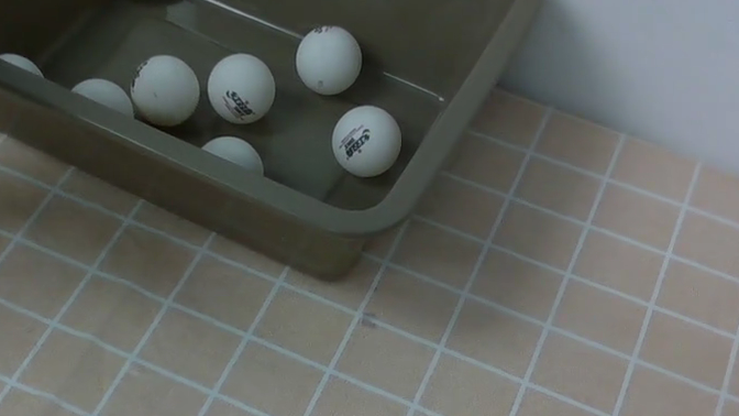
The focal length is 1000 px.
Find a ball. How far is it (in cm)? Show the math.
Location: (368, 129)
Endpoints: (366, 106), (366, 176)
Apparent span = 176 - 106 = 70 px
True span ≈ 3.9 cm
Distance = focal length * true span / apparent span = 1000 * 3.9 / 70 = 55.7 cm
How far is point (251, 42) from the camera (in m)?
0.645
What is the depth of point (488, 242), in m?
0.572
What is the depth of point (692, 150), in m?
0.615
